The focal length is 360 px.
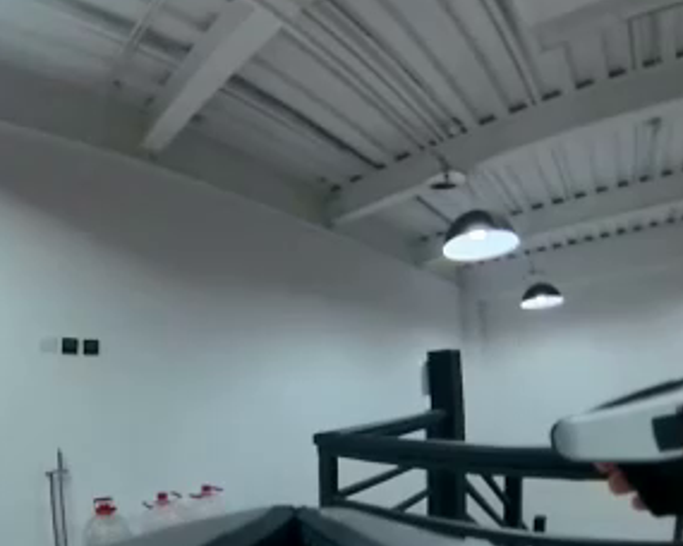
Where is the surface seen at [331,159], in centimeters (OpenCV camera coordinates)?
(-6.4, -90.5, 287.9)

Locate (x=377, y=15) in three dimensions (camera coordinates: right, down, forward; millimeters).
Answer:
(211, -1296, 1695)

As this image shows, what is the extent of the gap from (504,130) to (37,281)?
2.938 metres

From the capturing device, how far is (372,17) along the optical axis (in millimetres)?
1709

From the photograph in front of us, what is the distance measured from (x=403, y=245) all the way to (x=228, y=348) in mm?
2757

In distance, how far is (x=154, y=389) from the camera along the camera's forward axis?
1756 millimetres

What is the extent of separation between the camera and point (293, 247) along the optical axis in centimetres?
291.4

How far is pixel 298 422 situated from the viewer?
252.4 cm

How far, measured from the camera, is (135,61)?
167.3 centimetres

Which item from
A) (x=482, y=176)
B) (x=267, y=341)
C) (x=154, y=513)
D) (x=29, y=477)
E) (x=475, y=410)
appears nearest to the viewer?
(x=29, y=477)

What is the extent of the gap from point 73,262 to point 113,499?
128.5 cm

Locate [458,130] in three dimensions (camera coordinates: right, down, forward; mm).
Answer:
(860, -1044, 2616)

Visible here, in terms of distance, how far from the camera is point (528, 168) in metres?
3.158

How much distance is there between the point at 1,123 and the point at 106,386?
1522mm

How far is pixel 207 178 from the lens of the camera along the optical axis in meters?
2.339

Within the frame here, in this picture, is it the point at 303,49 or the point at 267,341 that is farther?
the point at 267,341

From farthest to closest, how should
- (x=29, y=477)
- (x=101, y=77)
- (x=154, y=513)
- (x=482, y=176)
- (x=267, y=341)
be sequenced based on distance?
(x=482, y=176) > (x=267, y=341) > (x=101, y=77) > (x=154, y=513) > (x=29, y=477)

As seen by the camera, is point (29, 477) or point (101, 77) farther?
point (101, 77)

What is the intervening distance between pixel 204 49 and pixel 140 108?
773 mm

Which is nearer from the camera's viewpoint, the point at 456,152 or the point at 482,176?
the point at 456,152

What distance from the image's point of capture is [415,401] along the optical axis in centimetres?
398.1

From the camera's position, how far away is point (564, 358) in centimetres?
470.1

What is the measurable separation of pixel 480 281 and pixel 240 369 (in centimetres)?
447.9
